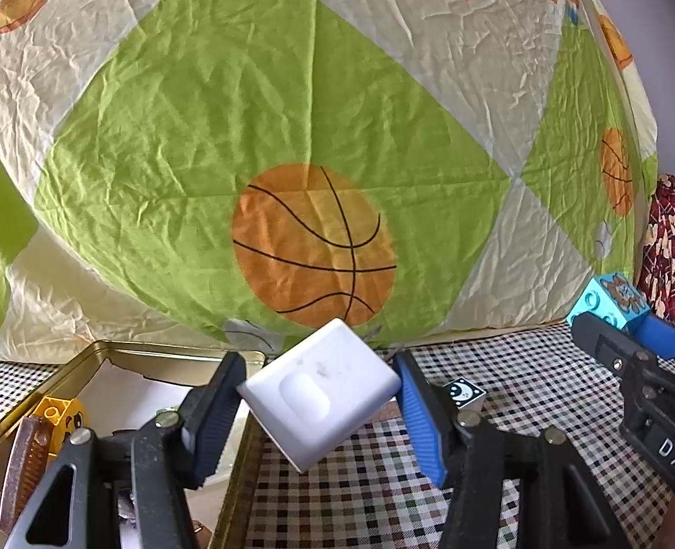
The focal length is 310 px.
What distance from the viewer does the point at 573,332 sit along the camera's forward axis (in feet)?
0.40

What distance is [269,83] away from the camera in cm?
23.2

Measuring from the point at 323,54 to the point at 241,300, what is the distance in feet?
0.80

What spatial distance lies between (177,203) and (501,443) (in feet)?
0.90

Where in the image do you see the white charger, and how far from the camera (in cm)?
(322, 392), 9.6 cm

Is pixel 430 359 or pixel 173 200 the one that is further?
pixel 430 359

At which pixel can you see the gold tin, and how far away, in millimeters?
[164, 351], 264 millimeters

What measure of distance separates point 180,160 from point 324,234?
0.14 m

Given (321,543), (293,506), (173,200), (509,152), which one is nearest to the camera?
(321,543)

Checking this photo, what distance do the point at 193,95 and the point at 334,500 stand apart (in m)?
0.33

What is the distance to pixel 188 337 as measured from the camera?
306mm

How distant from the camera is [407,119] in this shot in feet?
0.88

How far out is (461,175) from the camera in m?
0.30

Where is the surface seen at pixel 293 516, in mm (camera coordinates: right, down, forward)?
(-25, 151, 150)

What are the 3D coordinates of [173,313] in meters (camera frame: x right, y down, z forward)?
(-0.167, 0.039, 0.286)

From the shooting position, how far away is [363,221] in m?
0.28

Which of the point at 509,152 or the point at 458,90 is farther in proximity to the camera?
the point at 509,152

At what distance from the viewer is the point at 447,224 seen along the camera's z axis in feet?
1.00

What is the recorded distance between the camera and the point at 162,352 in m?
0.26
